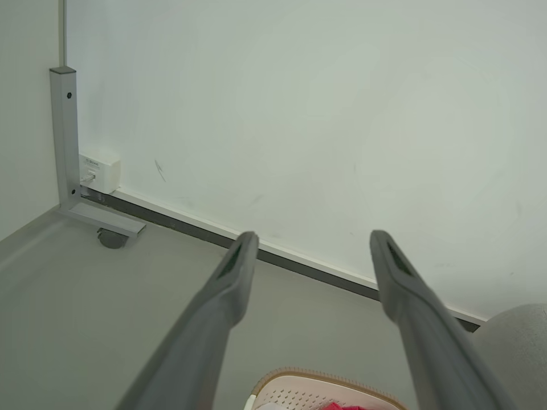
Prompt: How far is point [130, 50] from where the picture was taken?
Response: Maybe 64.6 cm.

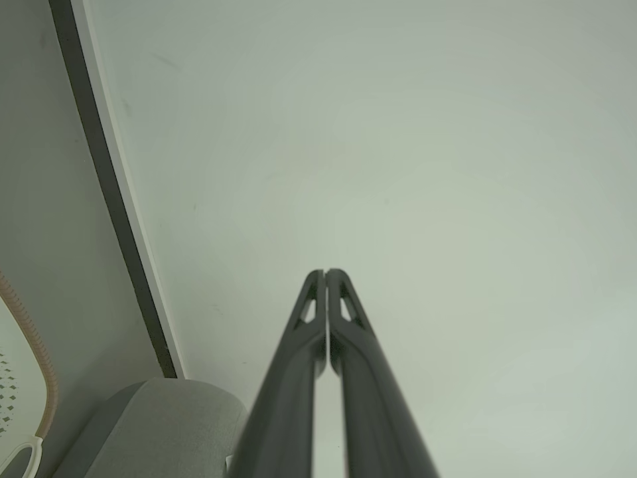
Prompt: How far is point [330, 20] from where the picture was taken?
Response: Maybe 55.2 cm.

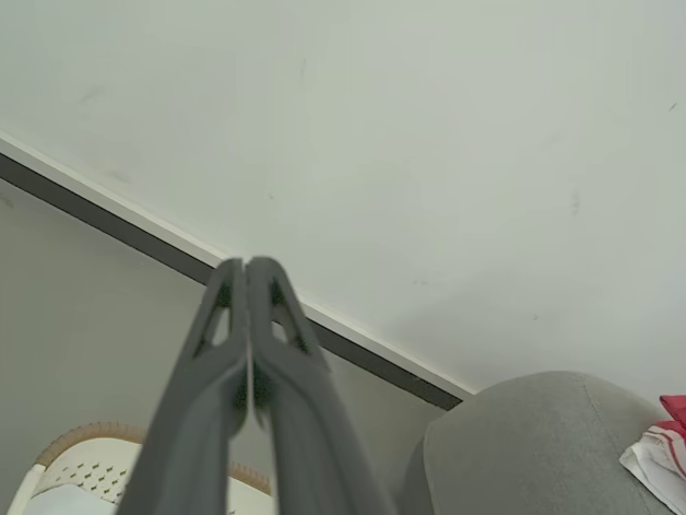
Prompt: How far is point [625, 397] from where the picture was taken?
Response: Maybe 67.7 cm.

